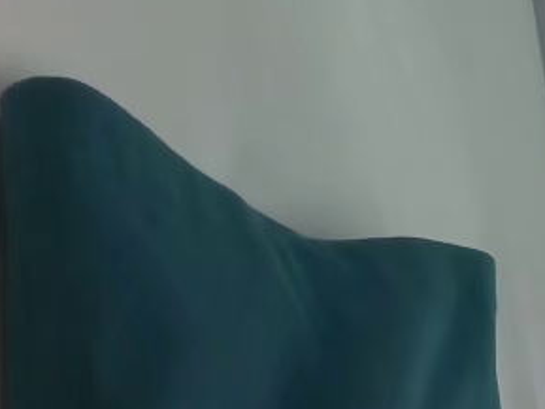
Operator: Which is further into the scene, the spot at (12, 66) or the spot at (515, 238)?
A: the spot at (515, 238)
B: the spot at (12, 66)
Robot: A
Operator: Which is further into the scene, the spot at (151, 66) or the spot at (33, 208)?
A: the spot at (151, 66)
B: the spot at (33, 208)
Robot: A
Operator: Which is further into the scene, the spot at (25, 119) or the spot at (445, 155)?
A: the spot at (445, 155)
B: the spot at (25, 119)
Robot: A
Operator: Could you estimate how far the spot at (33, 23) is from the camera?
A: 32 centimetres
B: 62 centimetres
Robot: A
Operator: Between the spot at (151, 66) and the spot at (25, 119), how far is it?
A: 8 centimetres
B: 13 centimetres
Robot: A
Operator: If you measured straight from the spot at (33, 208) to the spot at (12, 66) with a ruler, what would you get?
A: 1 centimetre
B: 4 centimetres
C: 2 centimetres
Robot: B
